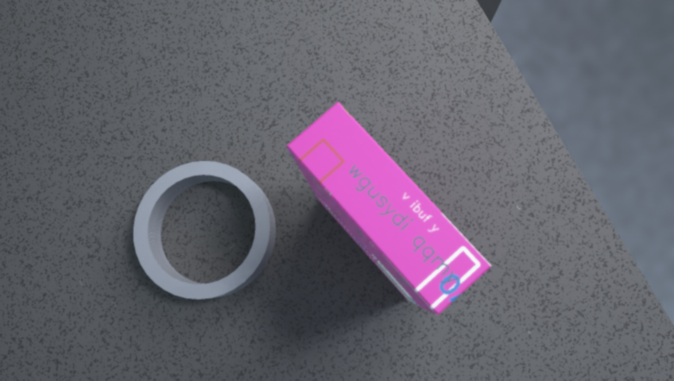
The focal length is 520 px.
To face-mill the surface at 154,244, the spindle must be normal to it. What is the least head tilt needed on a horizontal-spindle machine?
0°.
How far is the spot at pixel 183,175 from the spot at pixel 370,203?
0.19 metres.
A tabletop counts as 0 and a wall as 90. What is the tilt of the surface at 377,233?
0°.
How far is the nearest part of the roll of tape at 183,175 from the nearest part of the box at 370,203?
0.03 metres.
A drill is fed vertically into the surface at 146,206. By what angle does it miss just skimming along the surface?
90°.
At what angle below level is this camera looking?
80°.
